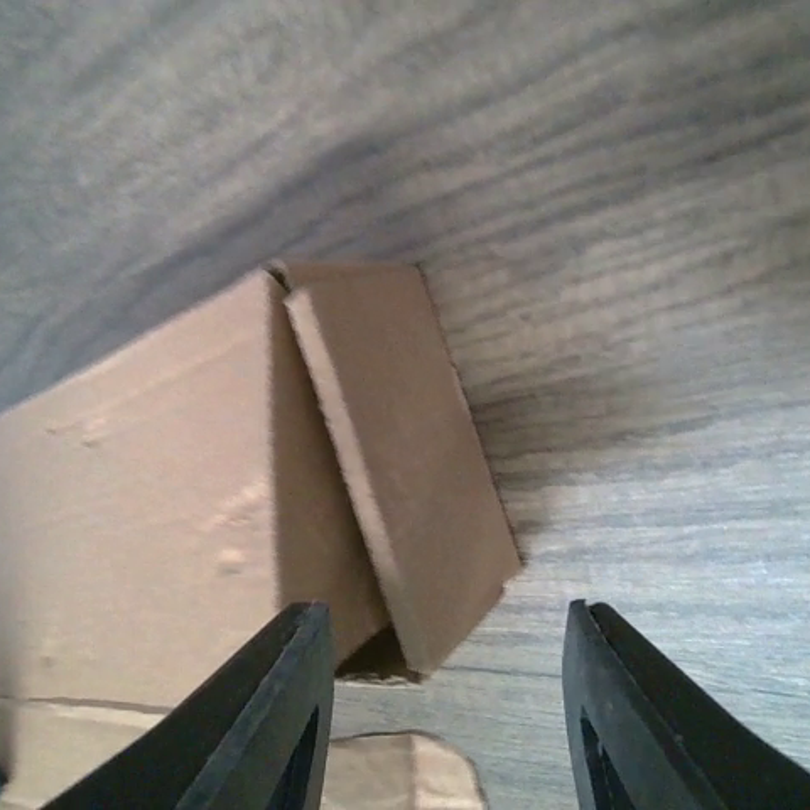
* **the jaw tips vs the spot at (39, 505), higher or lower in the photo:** lower
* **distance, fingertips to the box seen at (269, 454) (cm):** 5.9
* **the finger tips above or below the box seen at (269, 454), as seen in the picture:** below
